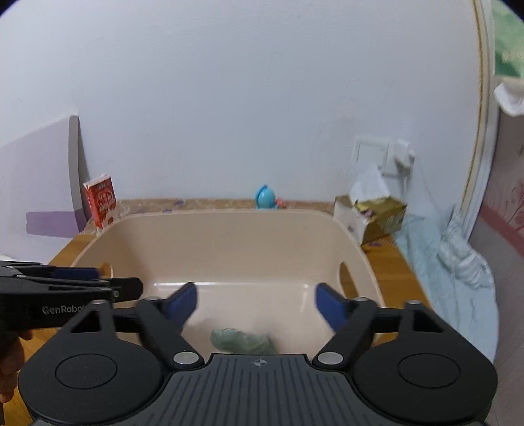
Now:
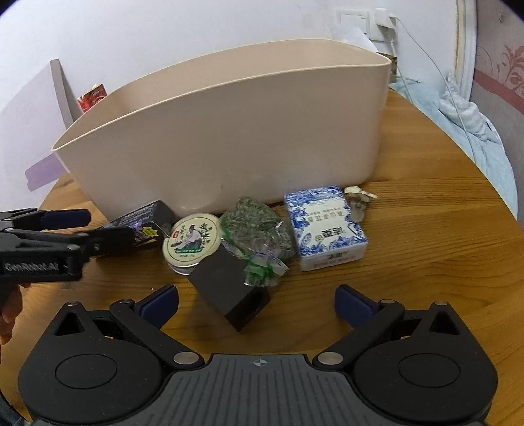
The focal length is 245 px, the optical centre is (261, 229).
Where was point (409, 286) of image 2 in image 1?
out of view
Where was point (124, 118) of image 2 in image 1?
hidden
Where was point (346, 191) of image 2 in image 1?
hidden
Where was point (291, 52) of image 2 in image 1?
[298, 226]
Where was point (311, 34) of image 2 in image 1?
[326, 165]
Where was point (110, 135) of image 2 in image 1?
hidden
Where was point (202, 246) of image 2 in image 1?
out of view
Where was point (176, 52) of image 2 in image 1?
[189, 156]
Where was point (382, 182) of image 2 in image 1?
hidden
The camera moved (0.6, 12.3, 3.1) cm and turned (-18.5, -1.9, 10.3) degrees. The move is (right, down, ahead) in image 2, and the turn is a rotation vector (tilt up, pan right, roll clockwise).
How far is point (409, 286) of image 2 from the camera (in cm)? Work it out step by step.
In image 1: out of view, so can't triangulate
Estimated depth ≈ 14.6 cm
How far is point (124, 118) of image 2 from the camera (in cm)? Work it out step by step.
In image 1: hidden, so can't triangulate
Estimated depth ≈ 12.3 cm
